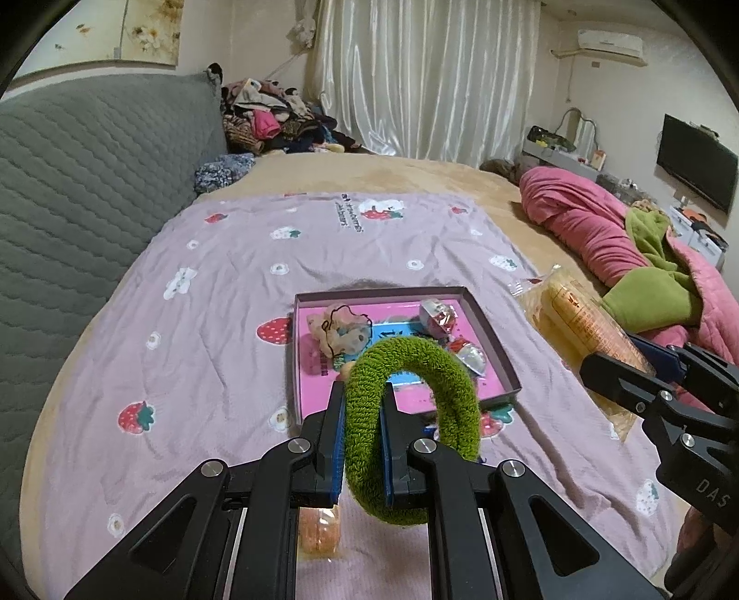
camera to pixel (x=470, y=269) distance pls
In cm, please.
It's about 57.9 cm away.
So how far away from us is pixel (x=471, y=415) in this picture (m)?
Looks like 0.120 m.
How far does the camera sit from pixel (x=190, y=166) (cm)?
Maybe 88.8 cm.
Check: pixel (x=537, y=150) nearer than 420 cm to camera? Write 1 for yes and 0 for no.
1
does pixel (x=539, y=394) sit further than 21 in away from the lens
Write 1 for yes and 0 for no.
0
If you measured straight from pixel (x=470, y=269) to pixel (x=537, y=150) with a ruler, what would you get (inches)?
Roughly 106.5 in in a straight line.
